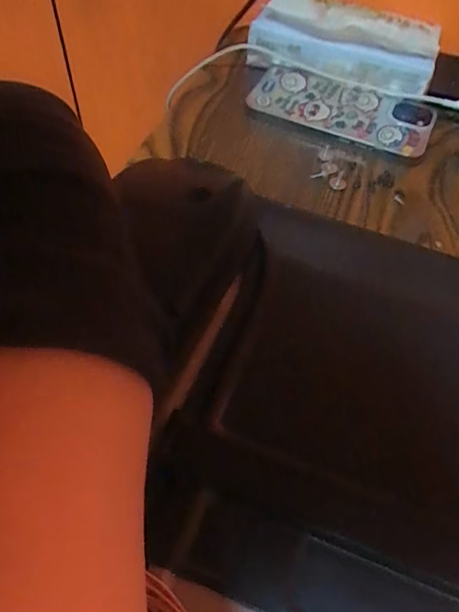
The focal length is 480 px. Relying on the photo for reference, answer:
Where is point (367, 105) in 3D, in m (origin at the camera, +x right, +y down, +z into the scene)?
(0.104, -0.152, 0.360)

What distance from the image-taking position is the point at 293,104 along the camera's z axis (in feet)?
1.14

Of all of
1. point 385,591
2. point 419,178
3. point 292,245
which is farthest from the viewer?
point 419,178

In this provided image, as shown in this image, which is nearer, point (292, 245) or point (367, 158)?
point (292, 245)

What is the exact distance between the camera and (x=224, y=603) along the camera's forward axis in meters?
0.16

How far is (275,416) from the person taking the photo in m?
0.20

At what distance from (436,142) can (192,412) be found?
0.28 m

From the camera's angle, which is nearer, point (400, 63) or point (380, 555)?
point (380, 555)

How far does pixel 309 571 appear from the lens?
0.17 metres

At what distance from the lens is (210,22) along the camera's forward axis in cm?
39.5

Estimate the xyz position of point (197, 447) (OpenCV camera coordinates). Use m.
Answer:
(-0.013, 0.057, 0.190)

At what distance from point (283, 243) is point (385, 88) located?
0.635 feet

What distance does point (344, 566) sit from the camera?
0.17 meters

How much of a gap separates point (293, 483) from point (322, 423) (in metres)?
0.03

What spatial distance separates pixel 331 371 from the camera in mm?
215

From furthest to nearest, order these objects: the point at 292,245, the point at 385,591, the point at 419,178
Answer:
the point at 419,178
the point at 292,245
the point at 385,591

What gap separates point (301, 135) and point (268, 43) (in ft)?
0.24

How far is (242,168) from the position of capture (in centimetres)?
33.0

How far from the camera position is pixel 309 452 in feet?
0.64

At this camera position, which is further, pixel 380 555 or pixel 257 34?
pixel 257 34

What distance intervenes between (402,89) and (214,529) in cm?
33.4

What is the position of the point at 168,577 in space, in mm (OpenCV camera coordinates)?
(-21, 93, 163)

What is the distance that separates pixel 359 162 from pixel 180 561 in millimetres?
280
